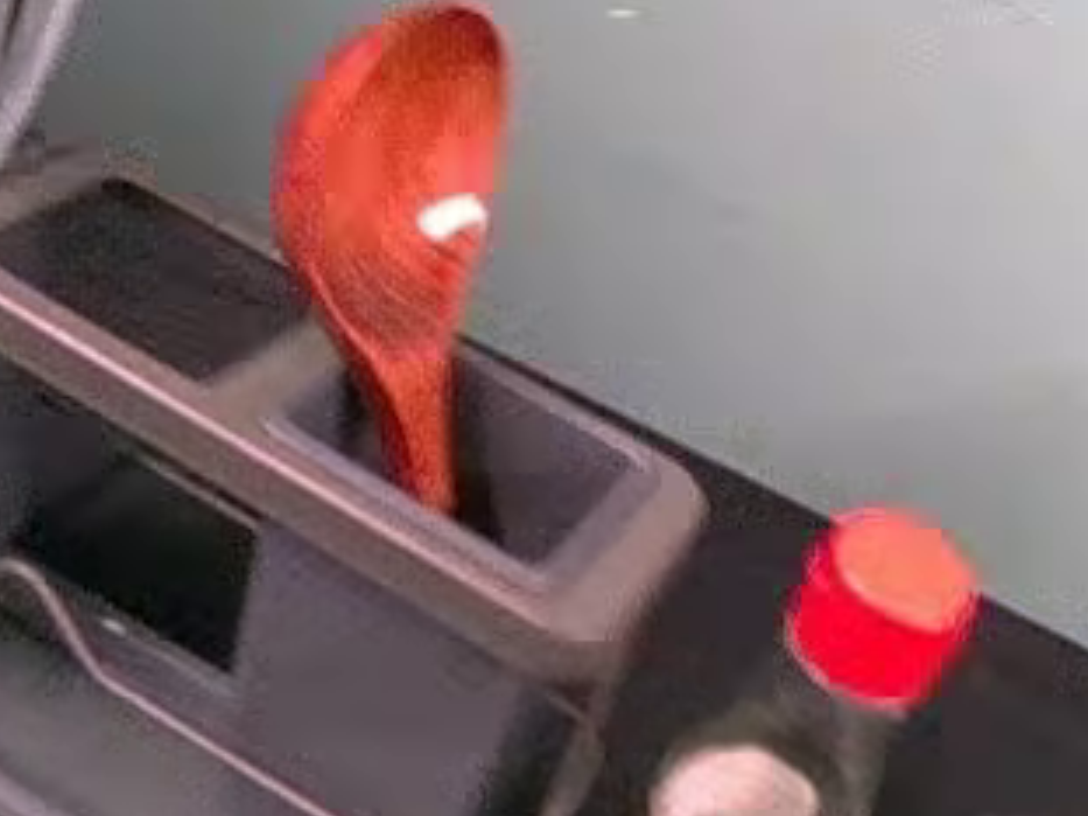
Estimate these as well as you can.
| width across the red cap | 31 millimeters. |
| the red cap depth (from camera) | 254 millimeters. |
